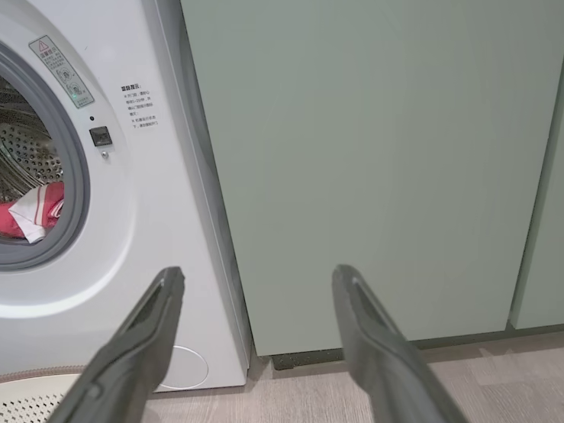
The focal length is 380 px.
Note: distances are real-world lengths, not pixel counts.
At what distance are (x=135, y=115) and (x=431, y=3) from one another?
0.350 meters

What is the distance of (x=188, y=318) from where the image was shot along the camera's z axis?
0.579 meters

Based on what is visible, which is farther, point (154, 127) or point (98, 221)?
point (98, 221)

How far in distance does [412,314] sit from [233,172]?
37.4 centimetres

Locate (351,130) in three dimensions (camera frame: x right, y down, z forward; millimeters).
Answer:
(86, -99, 481)

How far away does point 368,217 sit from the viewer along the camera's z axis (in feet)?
1.750

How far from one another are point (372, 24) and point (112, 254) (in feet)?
1.486

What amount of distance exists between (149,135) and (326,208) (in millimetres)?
248

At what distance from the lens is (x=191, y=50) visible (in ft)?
1.459

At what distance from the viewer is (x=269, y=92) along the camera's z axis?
457 mm

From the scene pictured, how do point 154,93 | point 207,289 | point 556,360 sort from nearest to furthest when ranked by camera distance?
1. point 154,93
2. point 207,289
3. point 556,360

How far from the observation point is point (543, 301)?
24.17 inches

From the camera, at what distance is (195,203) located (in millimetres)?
496

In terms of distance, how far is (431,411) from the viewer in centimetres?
6.4

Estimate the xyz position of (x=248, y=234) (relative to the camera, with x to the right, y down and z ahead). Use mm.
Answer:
(-48, 33, 533)

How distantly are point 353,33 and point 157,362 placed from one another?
17.19 inches

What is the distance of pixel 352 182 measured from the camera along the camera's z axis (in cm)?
51.0

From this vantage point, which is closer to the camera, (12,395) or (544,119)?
(544,119)

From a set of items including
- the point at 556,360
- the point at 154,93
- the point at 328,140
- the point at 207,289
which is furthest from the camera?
the point at 556,360

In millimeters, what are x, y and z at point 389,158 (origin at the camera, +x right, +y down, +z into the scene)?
(138, -67, 500)

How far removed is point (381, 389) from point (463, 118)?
481 mm

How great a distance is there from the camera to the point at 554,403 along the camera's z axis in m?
0.597

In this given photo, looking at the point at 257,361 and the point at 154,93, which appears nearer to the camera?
the point at 154,93
